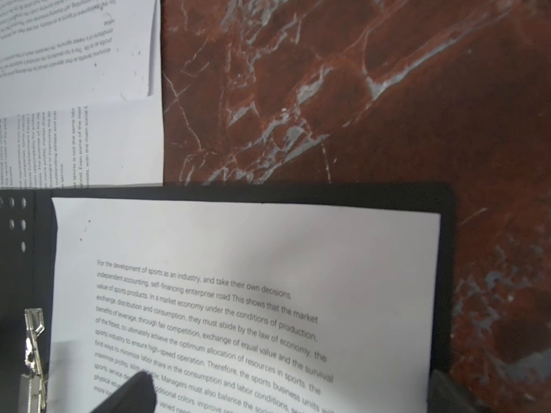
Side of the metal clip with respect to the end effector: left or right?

Left.

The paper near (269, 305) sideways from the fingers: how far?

0.7 cm left.

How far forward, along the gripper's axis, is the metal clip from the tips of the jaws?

6.4 cm.

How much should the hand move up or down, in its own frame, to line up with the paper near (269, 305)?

0.4 cm up.

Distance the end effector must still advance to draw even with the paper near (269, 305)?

3.3 cm.

